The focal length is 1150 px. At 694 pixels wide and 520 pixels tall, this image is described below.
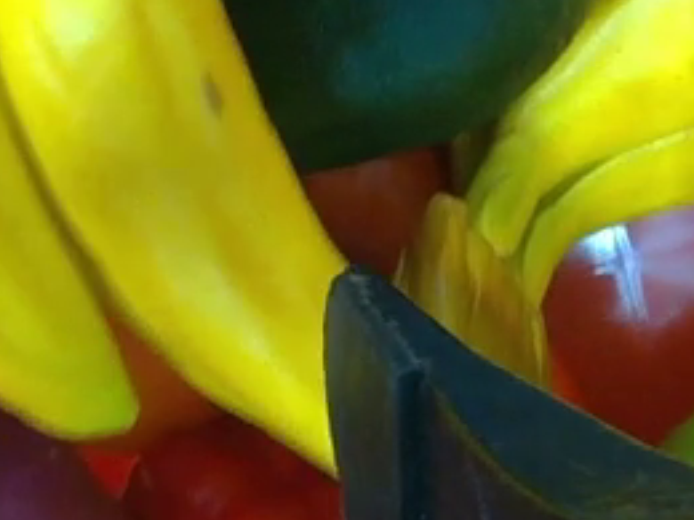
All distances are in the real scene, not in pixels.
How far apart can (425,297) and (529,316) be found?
0.136 ft

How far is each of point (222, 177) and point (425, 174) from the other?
0.269 ft

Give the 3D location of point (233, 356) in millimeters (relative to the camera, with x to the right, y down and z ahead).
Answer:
(-18, 15, 178)

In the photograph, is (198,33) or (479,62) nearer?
(198,33)

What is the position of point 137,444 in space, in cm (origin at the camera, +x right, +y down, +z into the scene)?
(-4.5, 3.9, 24.5)

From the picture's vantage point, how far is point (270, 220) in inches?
6.83

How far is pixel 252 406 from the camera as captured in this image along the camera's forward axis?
18.4 cm

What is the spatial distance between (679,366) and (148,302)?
173 mm

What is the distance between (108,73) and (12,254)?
0.112ft

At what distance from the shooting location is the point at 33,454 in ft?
0.75

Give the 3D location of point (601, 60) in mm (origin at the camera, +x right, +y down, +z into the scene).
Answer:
(51, -41, 241)

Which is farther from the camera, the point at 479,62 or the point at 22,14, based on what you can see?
the point at 479,62

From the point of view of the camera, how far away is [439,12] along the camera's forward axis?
0.21 metres

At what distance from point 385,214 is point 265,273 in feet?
0.22

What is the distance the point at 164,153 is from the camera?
6.48 inches

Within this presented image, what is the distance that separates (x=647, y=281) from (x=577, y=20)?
9.4 centimetres

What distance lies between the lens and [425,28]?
209 mm

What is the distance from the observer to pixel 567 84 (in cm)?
24.3

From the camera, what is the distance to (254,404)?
0.604ft

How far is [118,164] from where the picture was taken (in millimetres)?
165
